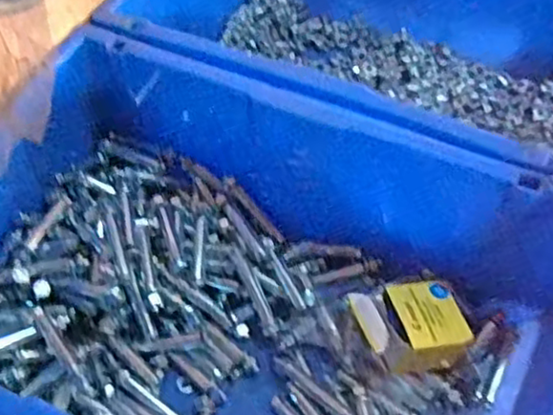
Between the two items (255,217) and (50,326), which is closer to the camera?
(50,326)

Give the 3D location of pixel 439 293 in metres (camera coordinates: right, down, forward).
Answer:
(0.120, 0.063, 0.526)

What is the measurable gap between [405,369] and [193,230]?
0.661 ft

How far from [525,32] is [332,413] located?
1.406 feet

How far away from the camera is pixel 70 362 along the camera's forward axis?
19.32 inches

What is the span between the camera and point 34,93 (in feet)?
1.339

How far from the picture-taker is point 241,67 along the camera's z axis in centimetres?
53.2

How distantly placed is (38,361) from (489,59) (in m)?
0.531

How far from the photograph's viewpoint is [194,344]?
0.550m

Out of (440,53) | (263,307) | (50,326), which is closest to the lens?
(50,326)

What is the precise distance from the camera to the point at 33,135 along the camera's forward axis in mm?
418

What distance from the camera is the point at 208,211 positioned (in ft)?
1.938

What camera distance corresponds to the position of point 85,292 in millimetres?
533

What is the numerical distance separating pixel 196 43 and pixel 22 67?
0.568ft

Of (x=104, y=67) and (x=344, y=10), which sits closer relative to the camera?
(x=104, y=67)

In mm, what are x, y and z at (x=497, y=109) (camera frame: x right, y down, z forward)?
(218, -98, 709)

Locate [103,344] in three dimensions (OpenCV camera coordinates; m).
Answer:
(-0.139, 0.110, 0.546)

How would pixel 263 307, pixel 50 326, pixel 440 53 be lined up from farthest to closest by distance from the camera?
1. pixel 440 53
2. pixel 263 307
3. pixel 50 326

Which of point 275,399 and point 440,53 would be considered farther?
point 440,53

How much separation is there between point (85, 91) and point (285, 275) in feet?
0.736

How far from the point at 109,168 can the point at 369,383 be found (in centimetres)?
27.9

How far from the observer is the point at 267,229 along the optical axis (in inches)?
22.94

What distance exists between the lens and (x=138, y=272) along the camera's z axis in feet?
1.793
